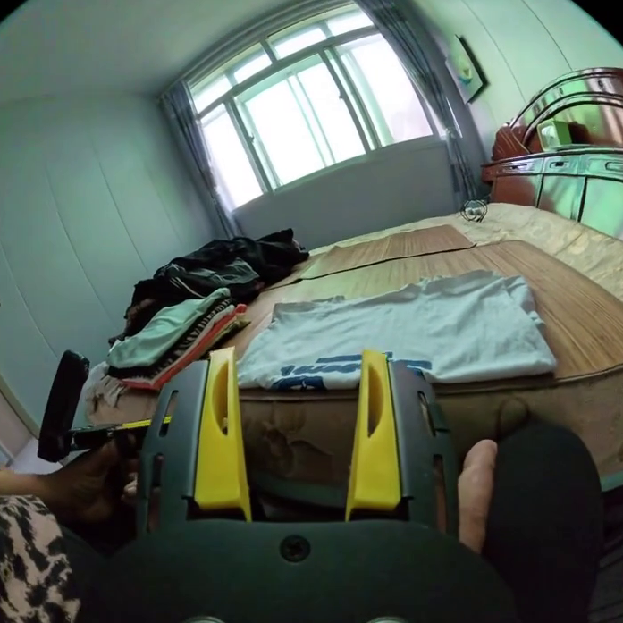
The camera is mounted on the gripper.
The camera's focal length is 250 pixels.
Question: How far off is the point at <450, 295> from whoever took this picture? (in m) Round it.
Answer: approx. 0.53 m

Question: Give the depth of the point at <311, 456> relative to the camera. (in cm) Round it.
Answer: approx. 35 cm

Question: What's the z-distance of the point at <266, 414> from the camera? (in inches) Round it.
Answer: approx. 16 in

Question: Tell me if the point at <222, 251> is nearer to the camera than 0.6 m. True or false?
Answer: false

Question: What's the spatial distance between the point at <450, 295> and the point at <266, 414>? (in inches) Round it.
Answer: approx. 19 in

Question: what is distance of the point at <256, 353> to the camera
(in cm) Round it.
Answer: approx. 57 cm

